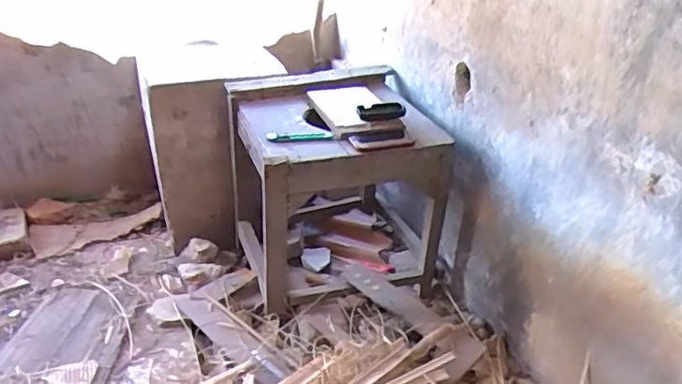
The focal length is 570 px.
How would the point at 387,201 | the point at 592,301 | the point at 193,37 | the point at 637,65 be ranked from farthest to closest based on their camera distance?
the point at 193,37 → the point at 387,201 → the point at 592,301 → the point at 637,65

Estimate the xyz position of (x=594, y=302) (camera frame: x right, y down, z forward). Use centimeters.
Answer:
(45.4, 19.9, 102.2)

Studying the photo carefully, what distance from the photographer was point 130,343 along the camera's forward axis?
4.180 feet

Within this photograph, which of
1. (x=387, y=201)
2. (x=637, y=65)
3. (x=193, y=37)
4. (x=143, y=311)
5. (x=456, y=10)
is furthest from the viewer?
(x=193, y=37)

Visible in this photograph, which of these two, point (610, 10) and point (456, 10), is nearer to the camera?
point (610, 10)

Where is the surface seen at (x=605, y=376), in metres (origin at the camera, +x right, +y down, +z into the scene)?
(0.474, 0.329, 1.020)

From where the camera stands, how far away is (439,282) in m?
1.49

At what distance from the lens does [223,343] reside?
1.26 meters

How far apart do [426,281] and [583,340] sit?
1.400 ft

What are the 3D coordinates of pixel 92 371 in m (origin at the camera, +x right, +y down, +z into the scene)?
(-0.523, 0.377, 1.198)

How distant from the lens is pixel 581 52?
93.4cm

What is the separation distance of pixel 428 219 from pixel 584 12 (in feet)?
1.93

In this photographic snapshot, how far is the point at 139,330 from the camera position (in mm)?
1328

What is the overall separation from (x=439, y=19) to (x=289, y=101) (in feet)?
1.40

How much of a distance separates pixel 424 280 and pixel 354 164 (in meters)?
0.41

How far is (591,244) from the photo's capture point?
998 millimetres

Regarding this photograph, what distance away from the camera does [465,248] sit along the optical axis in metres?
1.43

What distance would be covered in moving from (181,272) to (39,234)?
0.51m

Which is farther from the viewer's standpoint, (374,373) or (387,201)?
(387,201)

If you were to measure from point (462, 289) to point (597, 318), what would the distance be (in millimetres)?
434

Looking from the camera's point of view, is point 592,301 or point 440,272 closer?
point 592,301

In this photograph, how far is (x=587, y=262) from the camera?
39.97 inches

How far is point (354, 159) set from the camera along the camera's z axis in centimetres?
117.2
